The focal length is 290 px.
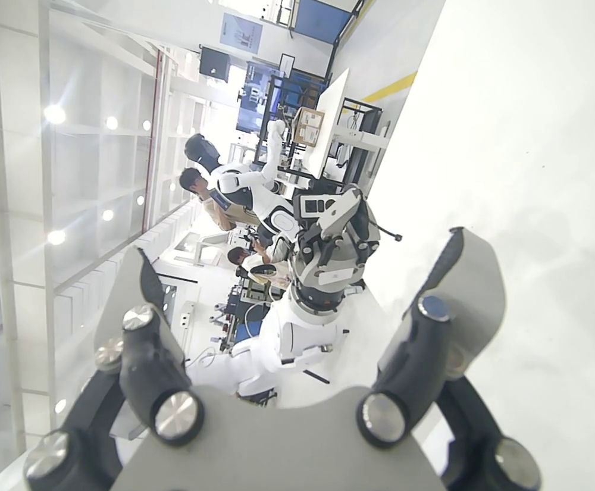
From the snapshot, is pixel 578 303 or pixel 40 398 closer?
pixel 578 303

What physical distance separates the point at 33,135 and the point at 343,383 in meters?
4.103

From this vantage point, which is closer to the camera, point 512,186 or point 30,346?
point 512,186

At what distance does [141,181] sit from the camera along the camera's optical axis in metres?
5.148

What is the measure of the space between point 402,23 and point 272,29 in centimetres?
289.6

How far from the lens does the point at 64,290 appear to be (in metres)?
3.982

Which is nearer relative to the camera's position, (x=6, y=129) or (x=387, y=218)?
(x=387, y=218)

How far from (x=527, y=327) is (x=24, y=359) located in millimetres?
5000

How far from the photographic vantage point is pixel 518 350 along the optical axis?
0.253 metres

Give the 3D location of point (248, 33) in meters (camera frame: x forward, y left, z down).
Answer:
(3.866, 0.720, -3.231)

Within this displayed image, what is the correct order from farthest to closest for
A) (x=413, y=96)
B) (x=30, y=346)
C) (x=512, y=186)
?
(x=30, y=346) → (x=413, y=96) → (x=512, y=186)

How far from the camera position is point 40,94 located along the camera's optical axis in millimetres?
2758

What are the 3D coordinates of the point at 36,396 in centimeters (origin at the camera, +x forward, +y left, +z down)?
(352.6, 347.4, 200.8)

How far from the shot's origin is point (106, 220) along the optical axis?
4.524 m

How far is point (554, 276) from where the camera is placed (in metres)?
0.237

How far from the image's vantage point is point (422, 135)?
479mm

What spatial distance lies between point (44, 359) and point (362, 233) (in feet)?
15.783

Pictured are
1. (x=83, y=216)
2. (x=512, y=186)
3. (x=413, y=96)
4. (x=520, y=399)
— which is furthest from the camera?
(x=83, y=216)

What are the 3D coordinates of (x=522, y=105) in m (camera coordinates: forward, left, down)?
(0.297, -0.250, -0.157)

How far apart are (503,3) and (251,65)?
479.8 cm

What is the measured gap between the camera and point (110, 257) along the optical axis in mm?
4762

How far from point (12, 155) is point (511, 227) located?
4.295 metres

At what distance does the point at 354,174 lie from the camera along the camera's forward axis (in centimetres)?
229.6
